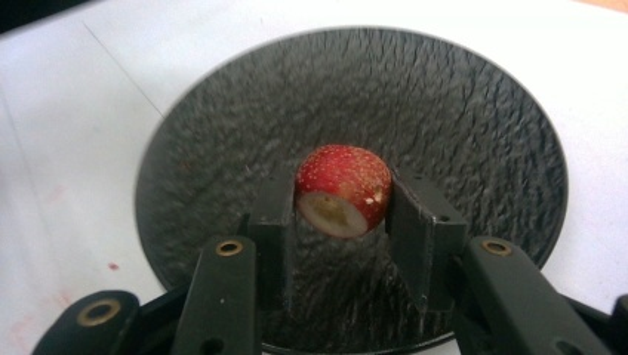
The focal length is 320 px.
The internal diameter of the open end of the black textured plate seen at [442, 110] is 8 inches.
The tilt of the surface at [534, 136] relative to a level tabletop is 18 deg.
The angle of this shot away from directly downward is 38 deg.
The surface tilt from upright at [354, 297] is 71 deg.
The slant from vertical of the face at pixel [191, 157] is 73 deg.
